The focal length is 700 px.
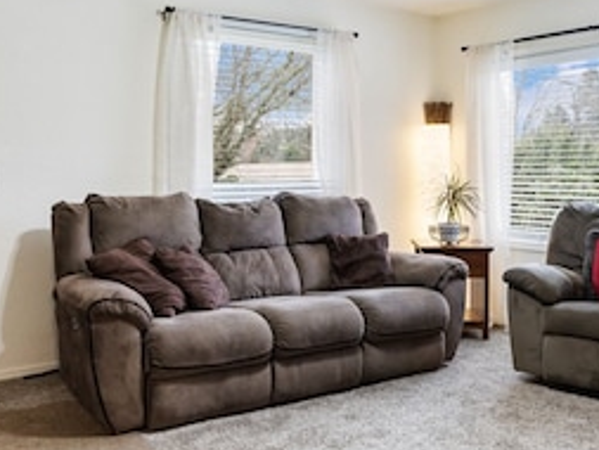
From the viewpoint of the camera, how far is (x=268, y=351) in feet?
11.3

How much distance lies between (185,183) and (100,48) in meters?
0.98

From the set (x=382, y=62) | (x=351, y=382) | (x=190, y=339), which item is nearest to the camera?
(x=190, y=339)

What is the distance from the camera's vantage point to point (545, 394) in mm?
3759

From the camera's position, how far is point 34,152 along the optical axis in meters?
3.95

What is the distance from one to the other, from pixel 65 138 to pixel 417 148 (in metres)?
2.83

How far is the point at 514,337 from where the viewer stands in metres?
3.98

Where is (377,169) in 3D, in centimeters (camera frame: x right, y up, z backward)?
(60, 45, -547)

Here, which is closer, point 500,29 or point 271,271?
point 271,271

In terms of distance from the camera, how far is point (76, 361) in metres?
3.38

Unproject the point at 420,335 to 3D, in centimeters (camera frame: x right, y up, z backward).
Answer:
(67, -60, -403)

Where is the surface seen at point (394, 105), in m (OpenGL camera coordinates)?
(0.74, 0.96, -5.55)

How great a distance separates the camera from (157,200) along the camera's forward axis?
4.00 m

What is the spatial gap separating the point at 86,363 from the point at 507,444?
6.14 ft

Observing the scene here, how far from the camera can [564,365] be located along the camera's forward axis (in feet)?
12.4

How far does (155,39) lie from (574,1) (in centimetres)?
284

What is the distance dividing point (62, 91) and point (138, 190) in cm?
75

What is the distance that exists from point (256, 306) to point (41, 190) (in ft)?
4.76

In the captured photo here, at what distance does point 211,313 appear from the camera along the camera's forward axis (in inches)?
134

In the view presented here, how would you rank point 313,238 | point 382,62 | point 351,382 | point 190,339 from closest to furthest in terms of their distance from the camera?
1. point 190,339
2. point 351,382
3. point 313,238
4. point 382,62

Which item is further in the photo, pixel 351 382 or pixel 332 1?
pixel 332 1

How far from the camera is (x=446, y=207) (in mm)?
5462

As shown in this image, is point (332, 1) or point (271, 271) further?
point (332, 1)
